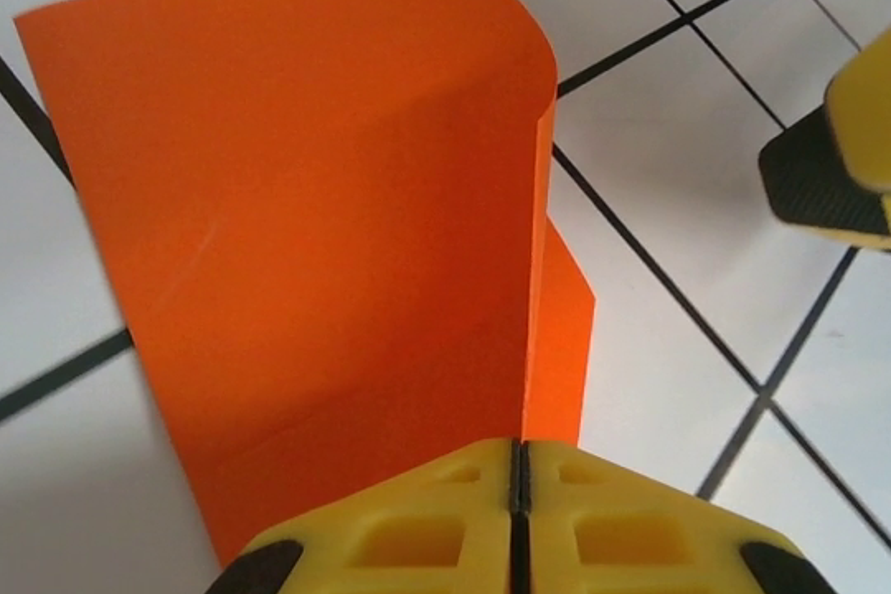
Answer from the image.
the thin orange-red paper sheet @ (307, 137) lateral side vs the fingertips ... Left.
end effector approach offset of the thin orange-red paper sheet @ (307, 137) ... 6.9 centimetres.
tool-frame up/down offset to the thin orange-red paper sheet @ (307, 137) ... Up 2.7 centimetres.
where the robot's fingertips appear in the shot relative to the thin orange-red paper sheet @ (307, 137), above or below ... Below.
